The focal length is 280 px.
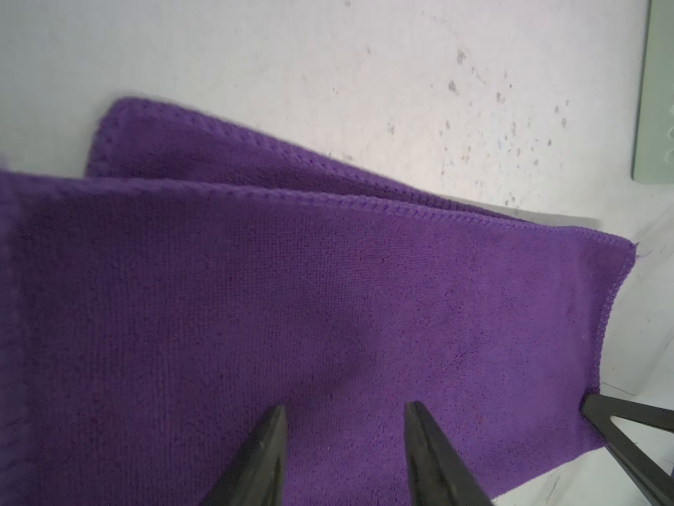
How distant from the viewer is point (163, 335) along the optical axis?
0.078 m

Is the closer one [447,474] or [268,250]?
[447,474]

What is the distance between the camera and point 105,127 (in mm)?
69

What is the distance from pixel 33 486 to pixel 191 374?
0.134ft

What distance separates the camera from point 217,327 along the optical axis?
8.4 cm

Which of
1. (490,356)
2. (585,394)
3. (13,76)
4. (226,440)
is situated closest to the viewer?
(13,76)

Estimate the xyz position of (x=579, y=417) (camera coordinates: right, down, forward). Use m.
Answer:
(0.162, 0.103, 0.193)

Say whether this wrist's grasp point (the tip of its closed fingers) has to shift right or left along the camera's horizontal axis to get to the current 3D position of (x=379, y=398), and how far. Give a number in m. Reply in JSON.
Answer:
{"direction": "right", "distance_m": 0.018}

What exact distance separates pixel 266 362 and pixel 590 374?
0.224 m

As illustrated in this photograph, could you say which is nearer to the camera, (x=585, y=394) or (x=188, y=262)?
(x=188, y=262)

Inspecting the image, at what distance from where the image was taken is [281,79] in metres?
0.088

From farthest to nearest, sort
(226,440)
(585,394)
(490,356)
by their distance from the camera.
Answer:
(585,394) → (490,356) → (226,440)

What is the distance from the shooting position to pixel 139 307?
7.5 centimetres

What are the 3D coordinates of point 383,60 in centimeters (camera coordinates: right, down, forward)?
(1.7, -6.6, 10.4)

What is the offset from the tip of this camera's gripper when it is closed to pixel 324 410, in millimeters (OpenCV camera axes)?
(-3, 2, 5)

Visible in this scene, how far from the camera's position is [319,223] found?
0.094 meters

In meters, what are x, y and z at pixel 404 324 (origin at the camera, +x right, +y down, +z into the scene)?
(0.027, 0.027, 0.114)

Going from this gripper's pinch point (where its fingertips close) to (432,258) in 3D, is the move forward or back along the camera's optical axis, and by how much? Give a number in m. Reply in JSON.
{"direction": "forward", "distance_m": 0.022}

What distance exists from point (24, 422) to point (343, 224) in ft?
0.316

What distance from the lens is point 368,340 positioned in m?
0.106

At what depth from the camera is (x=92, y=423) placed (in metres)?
0.073

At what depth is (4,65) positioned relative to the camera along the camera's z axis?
2.37 inches

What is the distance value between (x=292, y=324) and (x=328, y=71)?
80mm

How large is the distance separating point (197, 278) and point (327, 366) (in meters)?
0.052

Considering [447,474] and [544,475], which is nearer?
[447,474]

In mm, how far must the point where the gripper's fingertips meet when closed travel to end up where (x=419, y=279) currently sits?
57

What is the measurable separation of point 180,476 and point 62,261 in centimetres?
6.6
